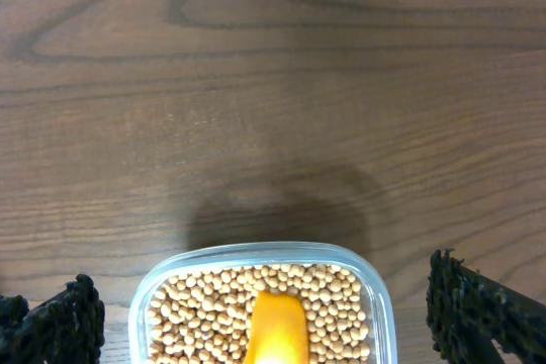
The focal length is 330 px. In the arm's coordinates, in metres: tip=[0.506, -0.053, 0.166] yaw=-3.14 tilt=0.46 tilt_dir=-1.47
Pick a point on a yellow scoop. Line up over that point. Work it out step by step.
Yellow scoop: pixel (279, 347)
Spot straight below the gripper: (261, 242)
Error right in the picture ≈ 0.011 m
Error up in the picture ≈ -0.057 m
Picture right, in the arm's axes = (cos(yaw), sin(yaw)) = (cos(-3.14), sin(-3.14)) = (-1.000, -0.002)
Picture up, in the arm's axes = (-sin(yaw), cos(yaw)) = (0.002, -1.000)
Move = error right × picture right + error up × picture up = 0.011 × (-1.000, -0.002) + (-0.057) × (0.002, -1.000) = (-0.011, 0.057) m
Goal = tip + move = (0.506, -0.053) + (-0.011, 0.057) = (0.495, 0.004) m
Length of the move = √((-0.011)² + 0.057²) = 0.058 m
Lined up before moving (within 0.02 m)? 0.058 ≥ 0.02, so no
